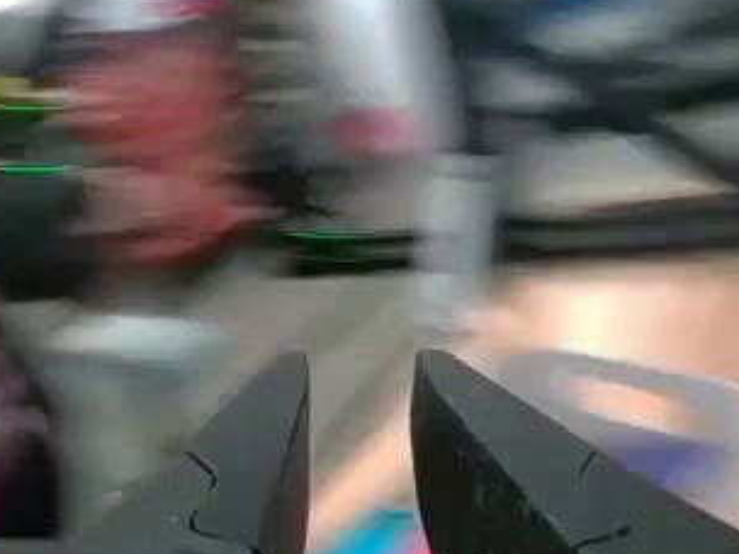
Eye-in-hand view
the point at 477,336 depth (from camera): 0.628 m
the point at 533,93 depth value: 0.667 m
closer to viewer the point at 178,499 vs the point at 679,353: the point at 178,499
range to the point at 594,278: 0.668 m
distance from camera to the point at 482,504: 0.084 m
the point at 283,411 distance to camera: 0.084 m
